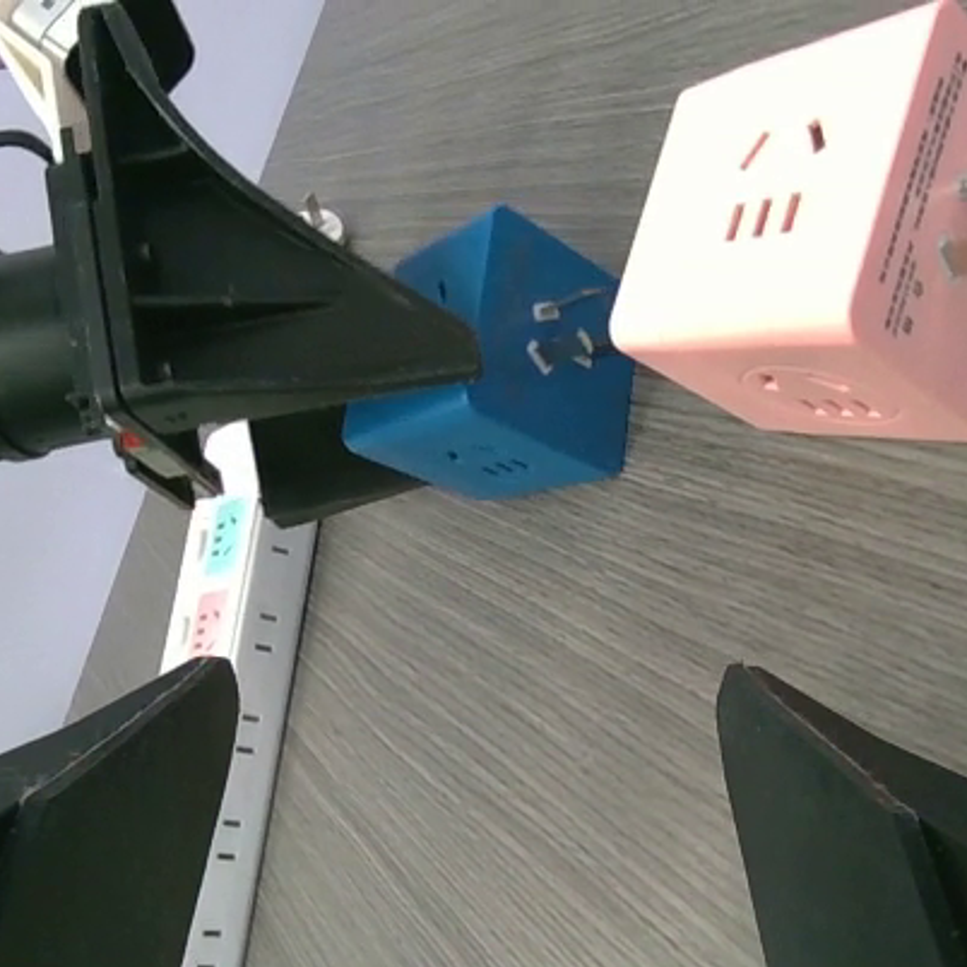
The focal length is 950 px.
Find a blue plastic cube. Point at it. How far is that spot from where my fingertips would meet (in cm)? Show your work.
Where the fingertips would meet: at (471, 690), depth ~ 14.9 cm
Blue plastic cube: at (542, 422), depth ~ 25.2 cm
Ahead = object depth - fingertip depth = 25.2 - 14.9 = 10.3 cm
Right of the fingertips ~ 1.7 cm
Down from the fingertips ~ -5.9 cm
Distance = sqrt(ahead**2 + right**2 + down**2) = sqrt(10.3**2 + 1.7**2 + (-5.9)**2) = 12.0 cm
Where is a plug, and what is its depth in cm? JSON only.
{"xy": [852, 239], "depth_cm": 15.2}
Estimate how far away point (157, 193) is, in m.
0.224
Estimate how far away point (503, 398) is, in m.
0.244
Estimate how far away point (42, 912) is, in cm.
8.8
